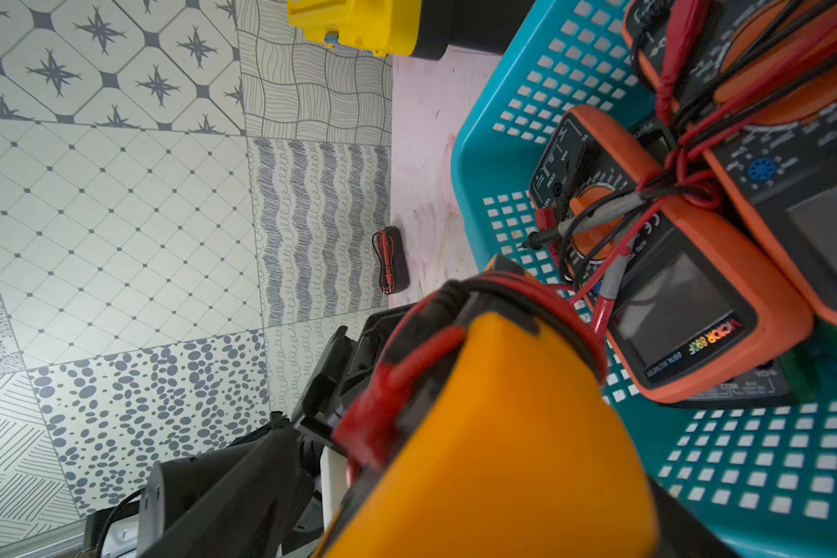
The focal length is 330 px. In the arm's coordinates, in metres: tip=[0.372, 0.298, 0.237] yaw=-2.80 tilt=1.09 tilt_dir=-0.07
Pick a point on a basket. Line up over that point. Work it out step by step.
Basket: at (789, 477)
Going straight down, the gripper lands at: (670, 356)
Offset right in the image ≈ 0.040 m
Offset up in the image ≈ -0.039 m
Image right, in the arm's axes = (cos(yaw), sin(yaw)) = (cos(-2.80), sin(-2.80)) = (-0.942, -0.335)
Image up, in the arm's axes = (-sin(yaw), cos(yaw)) = (0.335, -0.942)
Move = offset right × image right + offset up × image up = 0.040 × (-0.942, -0.335) + (-0.039) × (0.335, -0.942) = (-0.051, 0.023) m
Goal = tip + move = (0.372, 0.298) + (-0.051, 0.023) = (0.321, 0.321) m
Distance to move = √((-0.051)² + 0.023²) = 0.056 m
Already lined up (within 0.02 m)? 0.056 ≥ 0.02, so no
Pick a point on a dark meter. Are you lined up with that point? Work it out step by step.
Dark meter: at (711, 312)
Going straight down, the gripper lands at: (670, 356)
Offset right in the image ≈ 0.015 m
Offset up in the image ≈ 0.024 m
Image right, in the arm's axes = (cos(yaw), sin(yaw)) = (cos(-2.80), sin(-2.80)) = (-0.942, -0.335)
Image up, in the arm's axes = (-sin(yaw), cos(yaw)) = (0.335, -0.942)
Move = offset right × image right + offset up × image up = 0.015 × (-0.942, -0.335) + 0.024 × (0.335, -0.942) = (-0.006, -0.028) m
Goal = tip + move = (0.372, 0.298) + (-0.006, -0.028) = (0.366, 0.270) m
Distance to move = √((-0.006)² + (-0.028)²) = 0.029 m
Lined up (within 0.02 m)? 0.029 ≥ 0.02, so no
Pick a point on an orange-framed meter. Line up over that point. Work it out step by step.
Orange-framed meter: at (808, 170)
Going straight down, the gripper lands at: (670, 356)
Offset right in the image ≈ 0.038 m
Offset up in the image ≈ 0.080 m
Image right, in the arm's axes = (cos(yaw), sin(yaw)) = (cos(-2.80), sin(-2.80)) = (-0.942, -0.335)
Image up, in the arm's axes = (-sin(yaw), cos(yaw)) = (0.335, -0.942)
Move = offset right × image right + offset up × image up = 0.038 × (-0.942, -0.335) + 0.080 × (0.335, -0.942) = (-0.009, -0.088) m
Goal = tip + move = (0.372, 0.298) + (-0.009, -0.088) = (0.363, 0.210) m
Distance to move = √((-0.009)² + (-0.088)²) = 0.088 m
Already lined up (within 0.02 m)? 0.088 ≥ 0.02, so no
